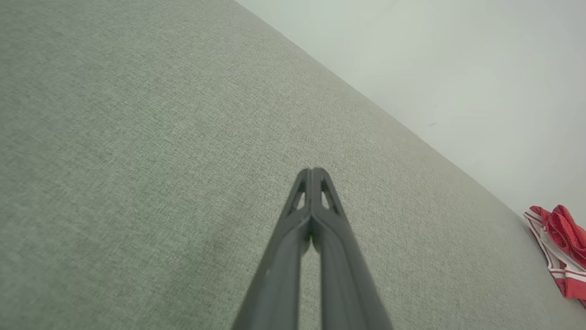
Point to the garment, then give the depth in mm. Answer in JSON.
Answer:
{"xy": [578, 264], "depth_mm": 347}

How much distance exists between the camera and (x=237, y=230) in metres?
0.15

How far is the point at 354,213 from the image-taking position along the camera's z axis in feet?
0.67

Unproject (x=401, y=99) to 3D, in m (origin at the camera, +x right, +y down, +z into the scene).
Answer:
(0.248, -0.150, 0.579)

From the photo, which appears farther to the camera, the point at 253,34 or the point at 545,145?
the point at 545,145

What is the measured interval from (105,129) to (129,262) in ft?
0.26

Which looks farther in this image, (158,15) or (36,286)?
(158,15)

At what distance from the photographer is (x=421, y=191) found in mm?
282

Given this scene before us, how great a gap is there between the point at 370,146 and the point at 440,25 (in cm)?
38.2

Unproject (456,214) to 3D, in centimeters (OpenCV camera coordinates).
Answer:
(19.5, 5.9, 29.5)

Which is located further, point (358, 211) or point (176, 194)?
point (358, 211)

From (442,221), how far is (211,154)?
0.797 feet

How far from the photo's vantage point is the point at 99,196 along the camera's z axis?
0.430 ft

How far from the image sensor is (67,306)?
10.5 cm

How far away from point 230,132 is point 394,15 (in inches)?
18.65

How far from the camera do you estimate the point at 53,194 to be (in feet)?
0.40

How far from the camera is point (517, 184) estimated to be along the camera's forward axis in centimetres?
62.5

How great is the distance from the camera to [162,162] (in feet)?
0.51
